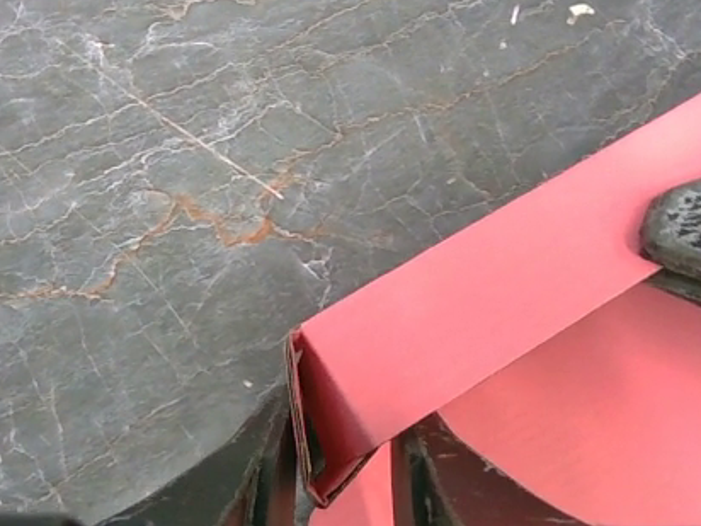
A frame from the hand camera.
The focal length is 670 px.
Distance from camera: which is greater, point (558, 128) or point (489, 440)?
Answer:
point (558, 128)
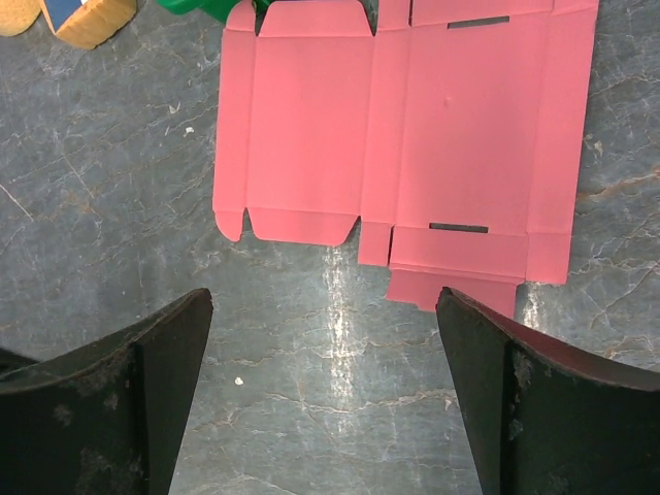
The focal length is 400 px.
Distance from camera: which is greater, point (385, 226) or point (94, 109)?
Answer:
point (94, 109)
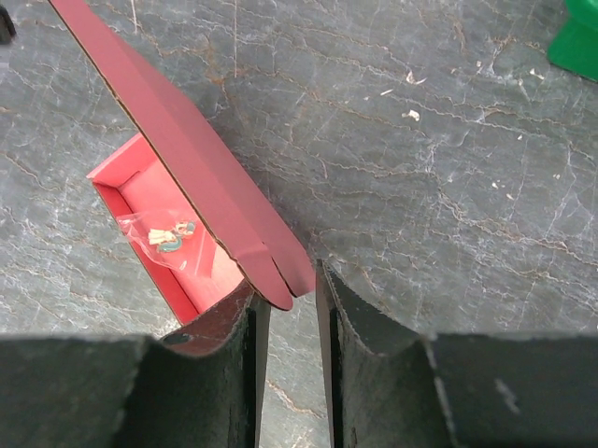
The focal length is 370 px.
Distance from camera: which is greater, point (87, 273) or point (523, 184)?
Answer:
point (87, 273)
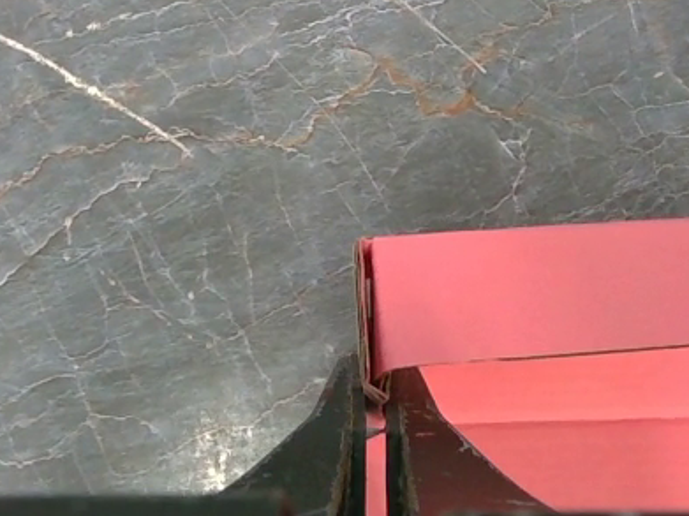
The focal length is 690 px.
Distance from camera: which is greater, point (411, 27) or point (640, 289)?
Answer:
point (411, 27)
